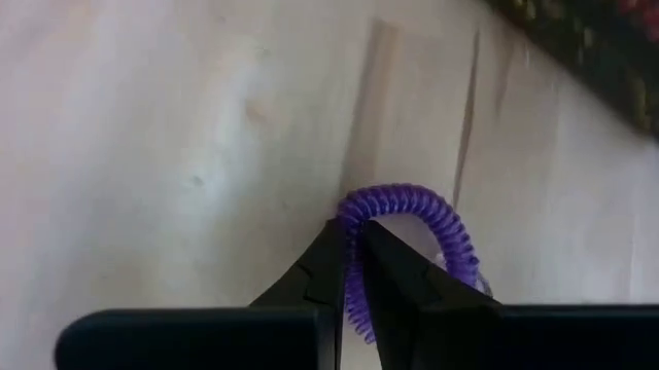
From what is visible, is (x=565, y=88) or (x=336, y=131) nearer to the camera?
(x=336, y=131)

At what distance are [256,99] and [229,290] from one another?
62mm

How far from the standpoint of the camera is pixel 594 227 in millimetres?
138

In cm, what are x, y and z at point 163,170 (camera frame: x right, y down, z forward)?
(-5.1, -0.4, 10.3)

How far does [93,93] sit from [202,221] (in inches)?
2.01

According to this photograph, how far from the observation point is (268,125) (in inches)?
4.39

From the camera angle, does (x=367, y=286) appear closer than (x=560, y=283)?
Yes

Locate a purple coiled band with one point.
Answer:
(412,221)

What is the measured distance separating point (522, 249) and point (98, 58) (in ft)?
0.53

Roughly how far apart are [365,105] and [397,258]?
0.06 metres

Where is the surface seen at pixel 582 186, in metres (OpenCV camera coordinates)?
(0.106, 0.002, 0.138)

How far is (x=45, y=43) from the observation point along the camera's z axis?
0.10m

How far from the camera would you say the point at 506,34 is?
0.450 ft

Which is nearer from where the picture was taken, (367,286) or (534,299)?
(367,286)

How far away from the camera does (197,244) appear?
0.10 meters

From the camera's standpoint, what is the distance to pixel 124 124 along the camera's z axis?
0.334 feet

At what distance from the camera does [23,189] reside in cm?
9.4

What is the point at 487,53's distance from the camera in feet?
0.44
